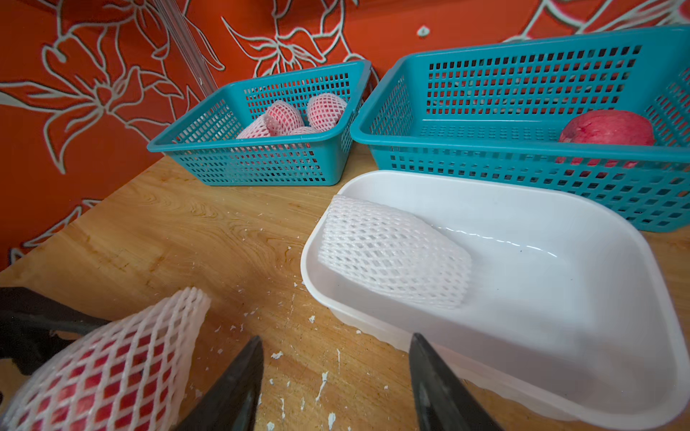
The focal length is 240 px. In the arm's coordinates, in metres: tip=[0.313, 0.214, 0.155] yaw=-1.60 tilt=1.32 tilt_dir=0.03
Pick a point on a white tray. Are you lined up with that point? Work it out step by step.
White tray: pixel (564, 334)
Where the gripper would land if it went straight down: (375, 423)
Offset right in the image ≈ 0.160 m
Offset up in the image ≈ 0.048 m
Image right, in the arm's axes = (cos(yaw), sin(yaw)) = (cos(-1.60), sin(-1.60)) = (-0.029, -1.000)
Image up, in the arm's axes = (-sin(yaw), cos(yaw)) = (1.000, -0.029)
Move = offset right × image right + offset up × image up = 0.160 × (-0.029, -1.000) + 0.048 × (1.000, -0.029) = (0.043, -0.161) m
Goal = tip + move = (0.313, 0.214) + (0.043, -0.161) = (0.356, 0.053) m
Distance to move = √(0.043² + (-0.161)²) = 0.167 m
Lined up (within 0.02 m)? 0.167 ≥ 0.02, so no
